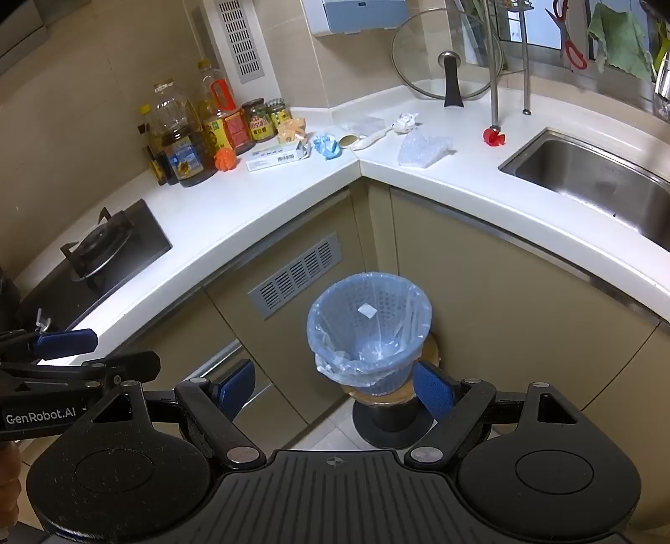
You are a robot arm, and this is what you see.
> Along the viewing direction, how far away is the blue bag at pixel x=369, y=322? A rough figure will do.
30 inches
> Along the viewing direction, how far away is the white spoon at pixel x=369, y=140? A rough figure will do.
24 inches
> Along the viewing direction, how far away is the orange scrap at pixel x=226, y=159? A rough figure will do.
27 inches
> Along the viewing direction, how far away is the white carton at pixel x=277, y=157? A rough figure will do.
25 inches
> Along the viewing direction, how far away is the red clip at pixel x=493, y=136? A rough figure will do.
20 inches
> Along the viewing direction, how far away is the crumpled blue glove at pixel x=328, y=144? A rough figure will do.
23 inches
